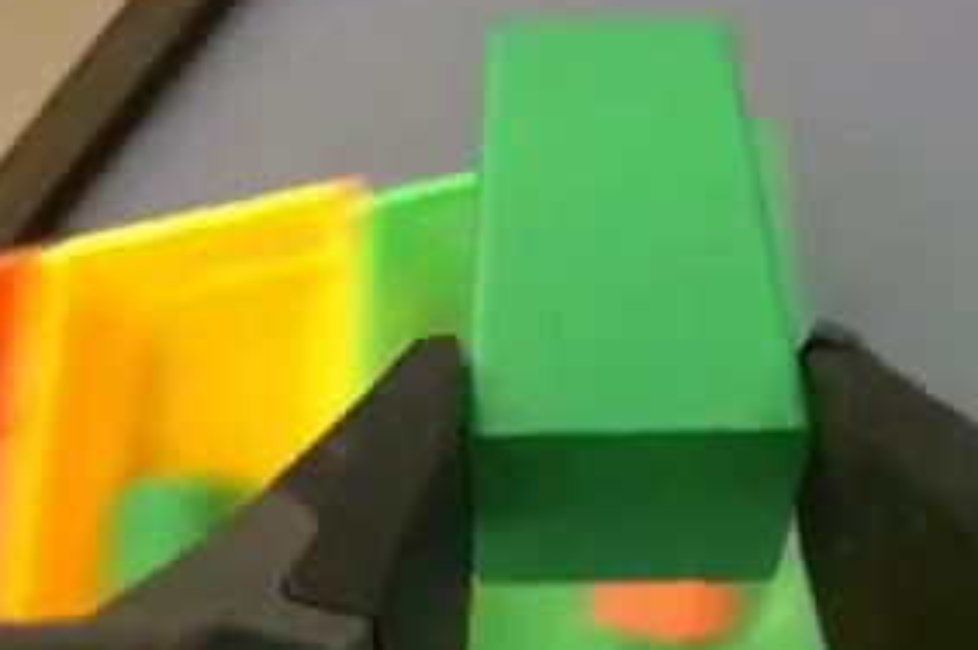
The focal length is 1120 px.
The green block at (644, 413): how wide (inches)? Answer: Around 1.1 in
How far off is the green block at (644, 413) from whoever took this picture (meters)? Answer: Around 0.094 m
